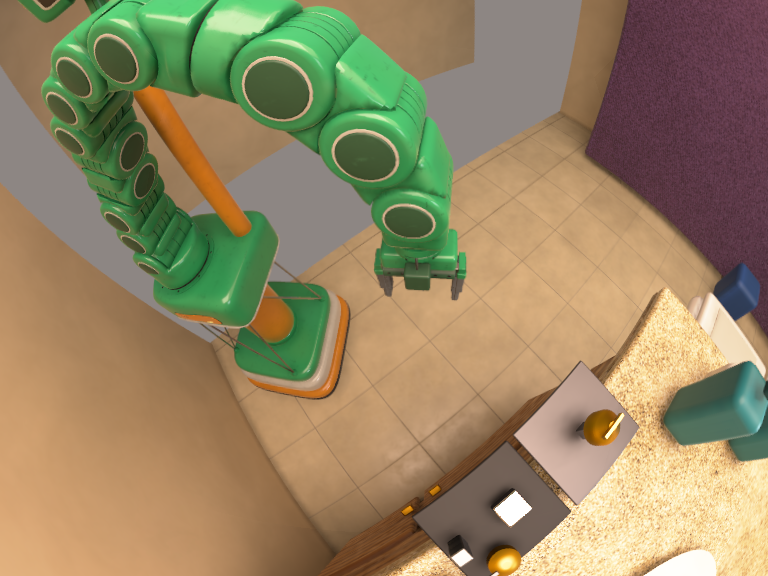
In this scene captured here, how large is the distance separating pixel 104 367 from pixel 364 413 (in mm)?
1033

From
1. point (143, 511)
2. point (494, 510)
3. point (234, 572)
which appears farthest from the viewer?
point (234, 572)

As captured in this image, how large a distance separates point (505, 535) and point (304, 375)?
92.6 centimetres

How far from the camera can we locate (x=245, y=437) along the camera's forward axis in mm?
1180

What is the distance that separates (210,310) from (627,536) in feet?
3.092

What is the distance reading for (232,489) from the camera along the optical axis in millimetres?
813

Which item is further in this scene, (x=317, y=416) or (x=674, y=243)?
(x=674, y=243)

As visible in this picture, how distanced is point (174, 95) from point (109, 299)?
1488mm

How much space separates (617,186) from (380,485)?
2.358 m

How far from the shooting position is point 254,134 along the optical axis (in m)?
2.055

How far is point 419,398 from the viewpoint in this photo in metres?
1.290

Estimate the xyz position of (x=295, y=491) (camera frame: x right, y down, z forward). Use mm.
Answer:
(-395, 908, 1146)

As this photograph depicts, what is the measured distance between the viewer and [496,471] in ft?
1.161

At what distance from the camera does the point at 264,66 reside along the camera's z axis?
0.497ft

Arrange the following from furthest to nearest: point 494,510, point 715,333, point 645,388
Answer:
point 715,333 → point 645,388 → point 494,510

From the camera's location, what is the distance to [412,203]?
0.841 ft

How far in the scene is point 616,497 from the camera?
0.322 metres

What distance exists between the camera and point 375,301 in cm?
153.8

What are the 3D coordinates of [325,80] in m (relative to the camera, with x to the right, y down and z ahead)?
(-0.037, -0.130, 0.162)

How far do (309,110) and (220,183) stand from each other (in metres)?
0.498

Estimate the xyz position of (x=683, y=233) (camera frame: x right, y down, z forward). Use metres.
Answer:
(2.062, -0.375, 1.414)

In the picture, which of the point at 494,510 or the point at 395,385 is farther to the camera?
the point at 395,385

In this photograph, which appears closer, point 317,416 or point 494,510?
point 494,510
